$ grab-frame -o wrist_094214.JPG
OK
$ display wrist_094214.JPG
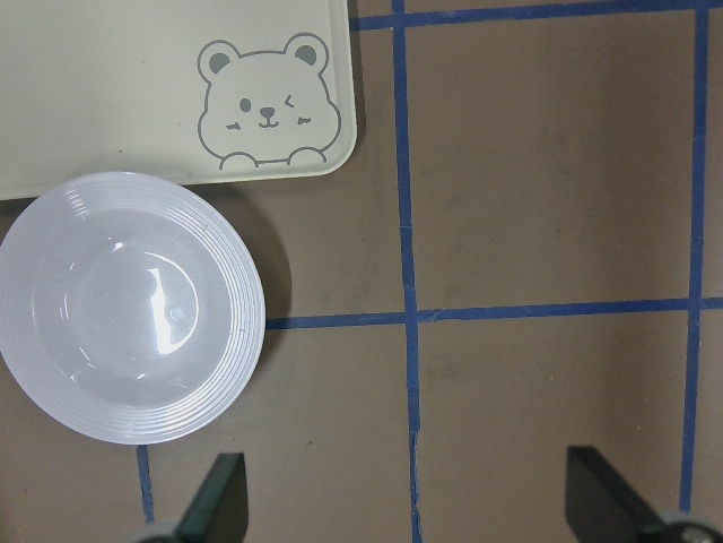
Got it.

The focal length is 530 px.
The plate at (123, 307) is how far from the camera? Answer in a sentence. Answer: The camera sees the plate at (123, 307) at a depth of 44.7 cm.
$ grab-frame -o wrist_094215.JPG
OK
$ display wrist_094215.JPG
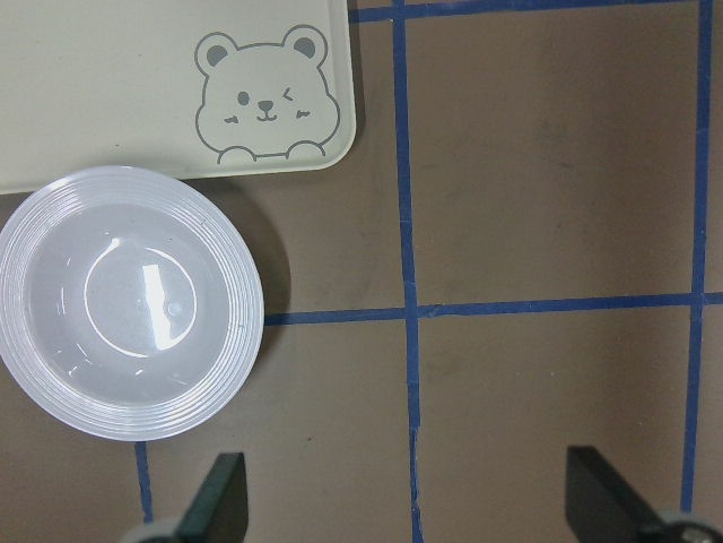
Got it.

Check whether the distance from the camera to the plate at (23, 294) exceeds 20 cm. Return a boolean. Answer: True
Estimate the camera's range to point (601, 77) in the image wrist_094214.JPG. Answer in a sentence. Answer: The scene depth at point (601, 77) in the image wrist_094214.JPG is 41.1 cm.
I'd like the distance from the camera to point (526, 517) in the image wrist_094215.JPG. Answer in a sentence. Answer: Point (526, 517) in the image wrist_094215.JPG lies at roughly 47.1 cm from the camera.
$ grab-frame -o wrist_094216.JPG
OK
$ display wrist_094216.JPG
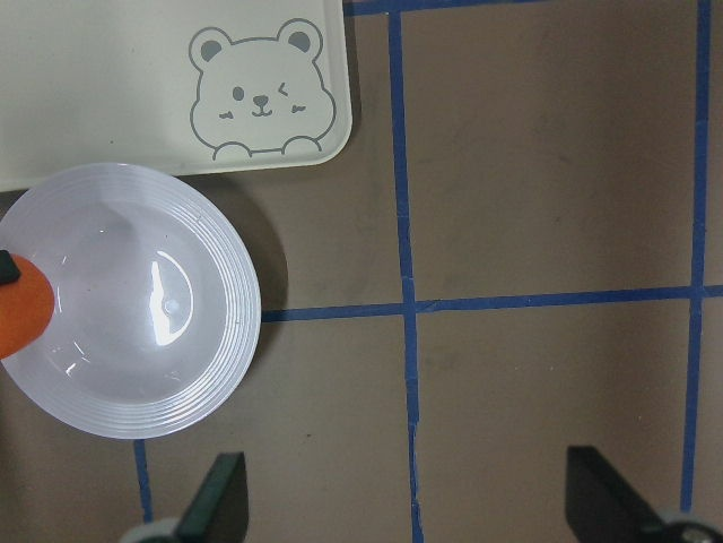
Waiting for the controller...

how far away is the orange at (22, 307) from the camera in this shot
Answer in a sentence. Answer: Looking through the camera, the orange at (22, 307) is about 35.8 cm away.
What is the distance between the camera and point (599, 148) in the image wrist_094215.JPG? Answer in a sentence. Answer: The camera is separated from point (599, 148) in the image wrist_094215.JPG by 41.5 cm.
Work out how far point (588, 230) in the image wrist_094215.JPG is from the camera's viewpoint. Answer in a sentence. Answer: Relative to the camera, point (588, 230) in the image wrist_094215.JPG sits at a depth of 42.6 cm.
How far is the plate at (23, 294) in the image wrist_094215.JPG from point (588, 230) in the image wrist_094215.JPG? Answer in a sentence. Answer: The plate at (23, 294) in the image wrist_094215.JPG and point (588, 230) in the image wrist_094215.JPG sit about 45.8 cm from each other.
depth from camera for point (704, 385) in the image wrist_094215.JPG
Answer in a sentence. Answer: Along the camera's viewing axis, point (704, 385) in the image wrist_094215.JPG is 44.5 cm out.
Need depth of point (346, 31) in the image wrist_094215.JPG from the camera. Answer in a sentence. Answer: The range from the camera to point (346, 31) in the image wrist_094215.JPG is 40.2 cm.
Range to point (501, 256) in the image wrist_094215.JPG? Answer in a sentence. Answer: The depth of point (501, 256) in the image wrist_094215.JPG is 43.2 cm.
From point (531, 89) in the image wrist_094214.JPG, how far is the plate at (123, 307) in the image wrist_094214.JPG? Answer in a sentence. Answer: A straight line from point (531, 89) in the image wrist_094214.JPG to the plate at (123, 307) in the image wrist_094214.JPG would be 38.0 cm long.
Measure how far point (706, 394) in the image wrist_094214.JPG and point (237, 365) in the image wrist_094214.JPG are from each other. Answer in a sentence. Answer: A straight line from point (706, 394) in the image wrist_094214.JPG to point (237, 365) in the image wrist_094214.JPG would be 39.9 cm long.
